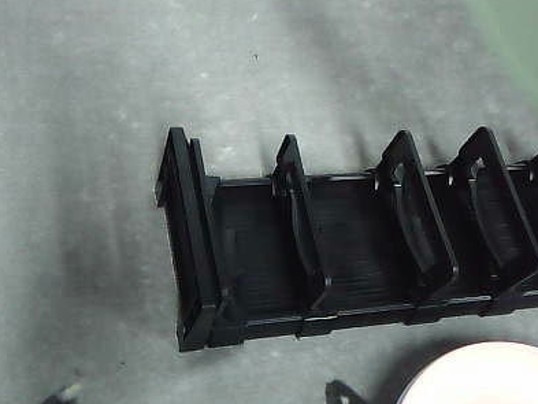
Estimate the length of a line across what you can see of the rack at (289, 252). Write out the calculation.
Actual span ≈ 12.5 cm
Opposite edges: (393, 139), (393, 322)
Span in pixels = 322 − 139 = 183 px
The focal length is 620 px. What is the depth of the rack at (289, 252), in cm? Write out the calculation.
Depth = focal length × actual span ÷ span in pixels = 620 × 12.5 ÷ 183 = 42.3 cm
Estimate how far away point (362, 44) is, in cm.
54.7
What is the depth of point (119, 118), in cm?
46.9
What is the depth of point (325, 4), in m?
0.560
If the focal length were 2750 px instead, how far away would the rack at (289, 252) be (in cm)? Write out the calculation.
Depth = focal length × actual span ÷ span in pixels = 2750 × 12.5 ÷ 183 = 187.8 cm
